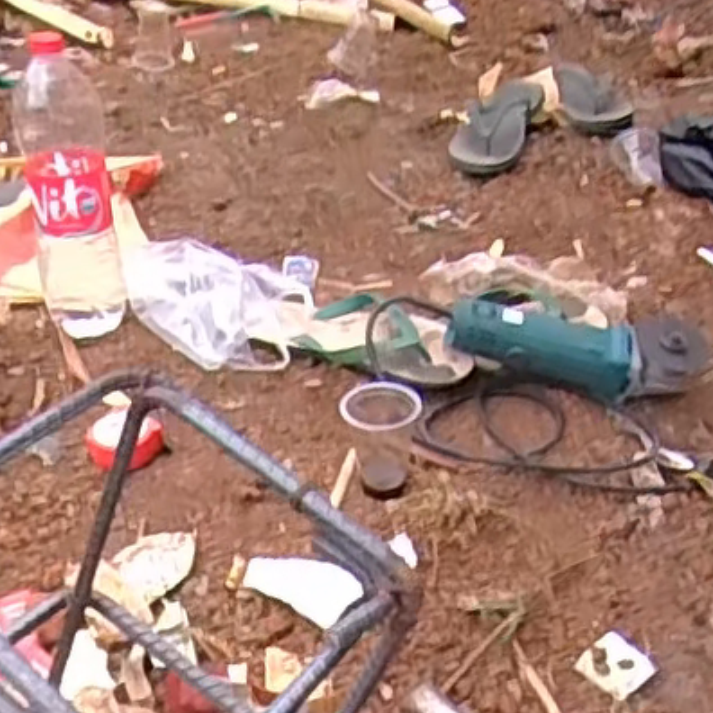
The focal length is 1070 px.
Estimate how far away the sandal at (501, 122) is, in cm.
164.7
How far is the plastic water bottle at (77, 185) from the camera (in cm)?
111.1
